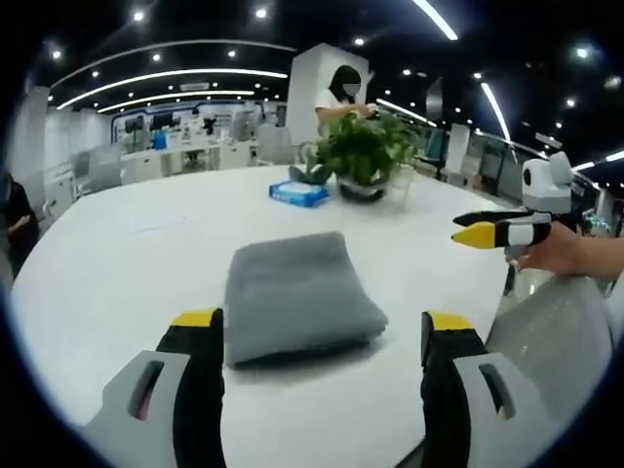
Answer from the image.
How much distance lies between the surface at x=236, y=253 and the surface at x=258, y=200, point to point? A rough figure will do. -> Approximately 0.4 m
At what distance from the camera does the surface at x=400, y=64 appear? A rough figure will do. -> Approximately 3.0 m
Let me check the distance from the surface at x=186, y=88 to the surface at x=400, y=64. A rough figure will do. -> Approximately 5.3 m
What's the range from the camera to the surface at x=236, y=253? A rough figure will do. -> Approximately 0.3 m
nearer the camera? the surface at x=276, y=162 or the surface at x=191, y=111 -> The surface at x=276, y=162
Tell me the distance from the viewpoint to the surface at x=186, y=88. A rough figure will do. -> Approximately 3.8 m
